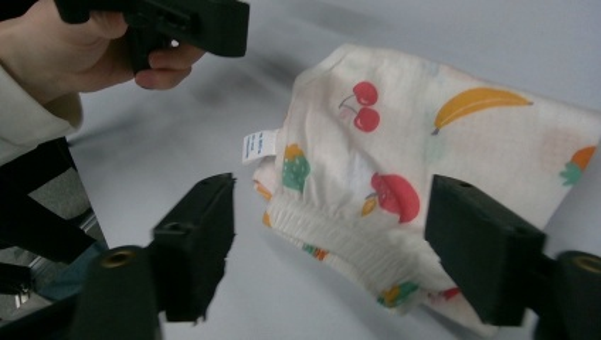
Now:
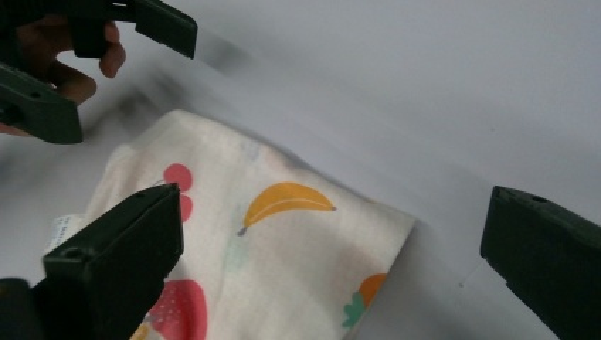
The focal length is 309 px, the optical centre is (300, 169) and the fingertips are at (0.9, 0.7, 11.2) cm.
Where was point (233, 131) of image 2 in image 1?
[409, 54]
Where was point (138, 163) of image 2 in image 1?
[326, 83]
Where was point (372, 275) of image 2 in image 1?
[581, 148]
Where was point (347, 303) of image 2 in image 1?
[562, 171]
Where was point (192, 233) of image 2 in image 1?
[383, 137]
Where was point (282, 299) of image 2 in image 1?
[491, 176]
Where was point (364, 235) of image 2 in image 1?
[567, 121]
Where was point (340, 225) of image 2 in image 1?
[540, 116]
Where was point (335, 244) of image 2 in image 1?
[537, 130]
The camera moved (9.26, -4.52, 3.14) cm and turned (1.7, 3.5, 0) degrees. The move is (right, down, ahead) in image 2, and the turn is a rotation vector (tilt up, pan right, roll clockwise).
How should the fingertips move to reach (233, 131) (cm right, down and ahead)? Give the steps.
Same point in image 1: (409, 54)
Lens distortion: small
Corrected for the turn = (409, 54) rotated by (-1.7, -3.5, 0) degrees = (387, 66)
Disparity in x = 387 - 233 = 154 px
Pixels from centre = 387 - 300 = 87 px
Depth = (focal length * move right - pixels from centre * move ahead) / disparity = (309 * 9.26 - 87 * 3.14) / 154 = (2861.34 - 273.18) / 154 = 2588.16 / 154 = 16.8 cm
Right of the camera = (x - centre x) * depth / focal length = (233 - 300) * 16.8 / 309 = -3.6 cm
Down from the camera = (y - centre y) * depth / focal length = (131 - 169) * 16.8 / 309 = -2.1 cm
From the fingertips = (right, down, depth) - fingertips = (-3.6, -2.1, 16.8) - (0.9, 0.7, 11.2) = (-4.5, -2.8, 5.6) cm
Between the fingers? no
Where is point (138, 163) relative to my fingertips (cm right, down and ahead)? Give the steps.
Same point in image 1: (326, 83)
Lens distortion: small
Corrected for the turn = (326, 83) rotated by (-1.7, -3.5, 0) degrees = (307, 93)
Disparity in x = 307 - 138 = 169 px
Pixels from centre = 307 - 300 = 7 px
Depth = (focal length * move right - pixels from centre * move ahead) / disparity = (309 * 9.26 - 7 * 3.14) / 169 = (2861.34 - 21.98) / 169 = 2839.36 / 169 = 16.8 cm
Right of the camera = (x - centre x) * depth / focal length = (138 - 300) * 16.8 / 309 = -8.8 cm
Down from the camera = (y - centre y) * depth / focal length = (163 - 169) * 16.8 / 309 = -0.3 cm
From the fingertips = (right, down, depth) - fingertips = (-8.8, -0.3, 16.8) - (0.9, 0.7, 11.2) = (-9.7, -1.0, 5.6) cm
Between the fingers? no
